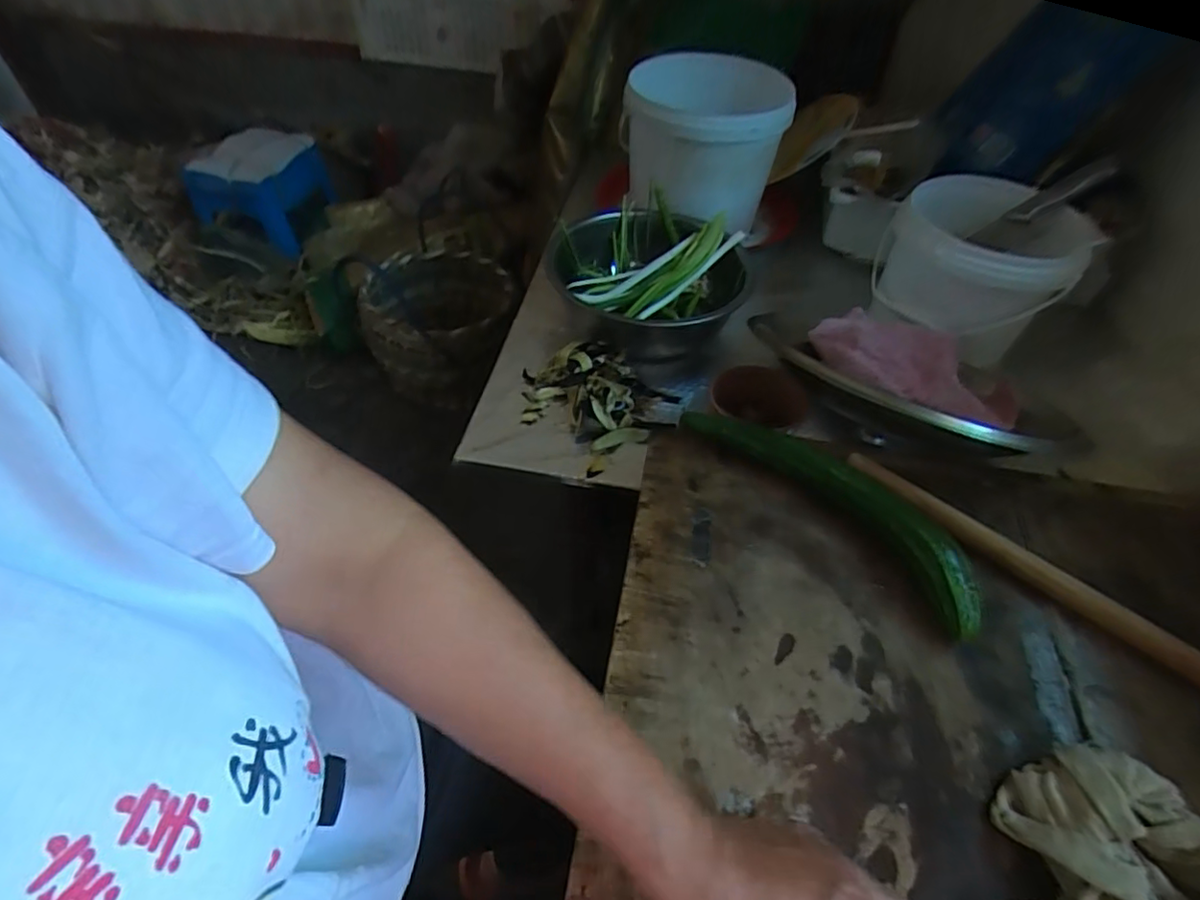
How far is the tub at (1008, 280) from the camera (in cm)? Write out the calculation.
Opposite edges: (902, 201), (1067, 295)
Physical span ≈ 23.3 cm
Apparent span = √((1067 - 902)² + (295 - 201)²) = 190 px
Focal length ≈ 590 px
Depth = focal length × physical span / apparent span = 590 × 23.3 / 190 = 72.4 cm
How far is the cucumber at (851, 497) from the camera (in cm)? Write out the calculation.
Opposite edges: (687, 412), (974, 636)
Physical span ≈ 30.1 cm
Apparent span = √((974 - 687)² + (636 - 412)²) = 364 px
Depth = focal length × physical span / apparent span = 590 × 30.1 / 364 = 48.8 cm
